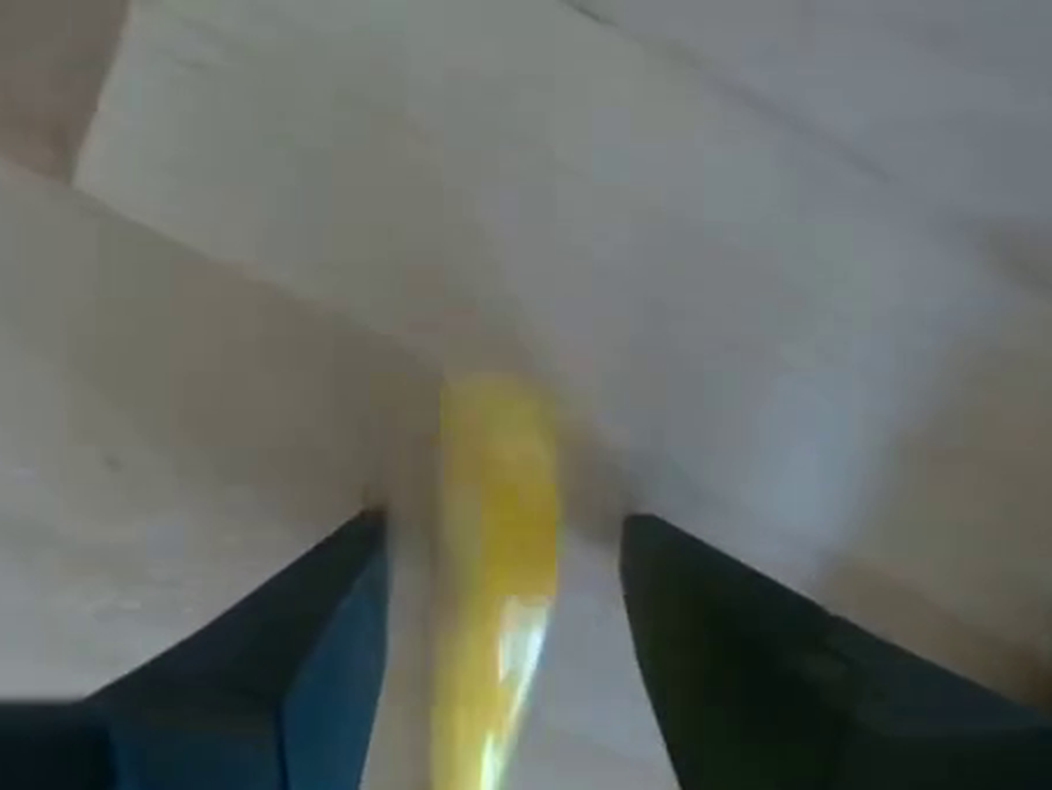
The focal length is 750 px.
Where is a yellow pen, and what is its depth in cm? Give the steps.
Pixel: (498, 570)
Edges: (440, 604), (552, 607)
Size in pixels = √((552 - 440)² + (607 - 604)²) = 112 px
Real size ≈ 1.6 cm
Distance from the camera = focal length × real size / size in pixels = 750 × 1.6 / 112 = 10.7 cm
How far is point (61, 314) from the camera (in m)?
0.093
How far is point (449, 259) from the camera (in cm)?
9.1
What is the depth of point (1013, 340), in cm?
9.5
